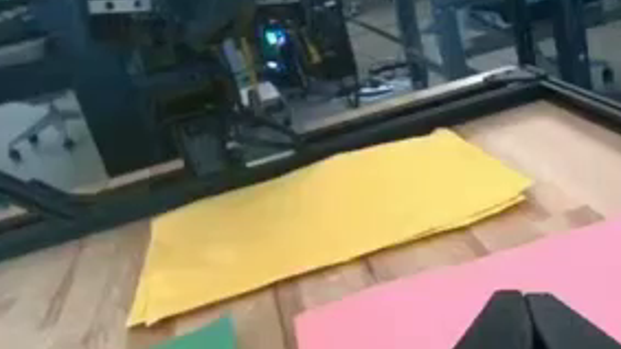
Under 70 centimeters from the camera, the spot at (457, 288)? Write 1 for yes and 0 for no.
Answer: 1
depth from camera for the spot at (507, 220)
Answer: I'd estimate 51 centimeters.
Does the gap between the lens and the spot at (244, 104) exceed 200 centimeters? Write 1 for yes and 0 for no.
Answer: 0
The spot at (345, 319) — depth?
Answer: Close to 44 centimeters.
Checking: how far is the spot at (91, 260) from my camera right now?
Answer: Looks like 68 centimeters.
